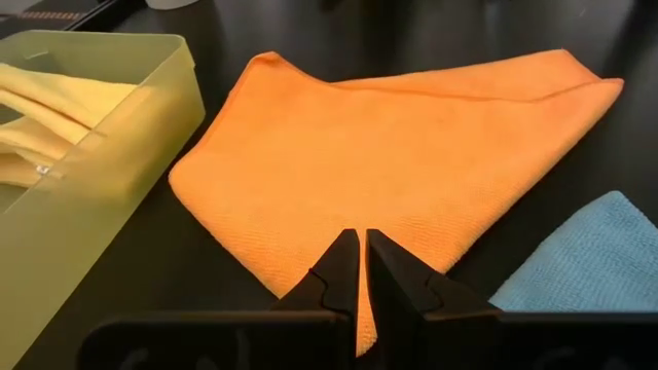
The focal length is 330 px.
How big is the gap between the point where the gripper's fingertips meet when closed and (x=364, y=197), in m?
0.105

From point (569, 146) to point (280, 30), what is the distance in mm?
323

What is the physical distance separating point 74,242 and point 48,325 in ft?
0.156

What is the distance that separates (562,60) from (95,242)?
393 millimetres

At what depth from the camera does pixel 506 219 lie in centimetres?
20.1

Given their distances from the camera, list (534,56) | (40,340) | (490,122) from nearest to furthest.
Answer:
(40,340) → (490,122) → (534,56)

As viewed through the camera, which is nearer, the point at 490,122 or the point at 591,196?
the point at 591,196

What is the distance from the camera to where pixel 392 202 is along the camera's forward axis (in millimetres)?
207

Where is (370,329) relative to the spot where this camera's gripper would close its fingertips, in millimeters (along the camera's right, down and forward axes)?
(9, 49, 51)

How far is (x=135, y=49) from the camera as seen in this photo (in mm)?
275

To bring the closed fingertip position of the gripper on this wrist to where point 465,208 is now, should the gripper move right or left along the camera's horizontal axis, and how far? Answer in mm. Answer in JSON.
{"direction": "right", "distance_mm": 67}

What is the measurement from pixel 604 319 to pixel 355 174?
0.644 ft

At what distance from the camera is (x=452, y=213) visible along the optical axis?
0.190 m

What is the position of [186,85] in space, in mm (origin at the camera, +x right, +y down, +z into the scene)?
(-118, -83, 269)

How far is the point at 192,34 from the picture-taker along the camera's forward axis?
413 millimetres

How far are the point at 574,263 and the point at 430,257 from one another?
6.5 centimetres

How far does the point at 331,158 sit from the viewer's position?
0.795 feet

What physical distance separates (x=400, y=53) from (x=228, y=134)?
188 millimetres

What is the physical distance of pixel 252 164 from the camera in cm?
24.2

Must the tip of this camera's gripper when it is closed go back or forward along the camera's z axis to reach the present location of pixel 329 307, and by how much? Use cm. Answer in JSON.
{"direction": "back", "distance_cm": 5.1}

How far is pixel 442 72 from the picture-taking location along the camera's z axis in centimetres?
29.9

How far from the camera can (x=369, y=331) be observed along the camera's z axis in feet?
0.524

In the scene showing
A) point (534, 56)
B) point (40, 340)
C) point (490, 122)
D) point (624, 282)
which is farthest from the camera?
point (534, 56)

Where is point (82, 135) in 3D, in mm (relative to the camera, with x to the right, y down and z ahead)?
(-179, -38, 237)

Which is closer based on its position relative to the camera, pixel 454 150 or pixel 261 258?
pixel 261 258

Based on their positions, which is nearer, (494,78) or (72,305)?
(72,305)

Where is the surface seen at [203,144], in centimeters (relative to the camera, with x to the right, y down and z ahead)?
(-10.0, -3.4, 25.8)
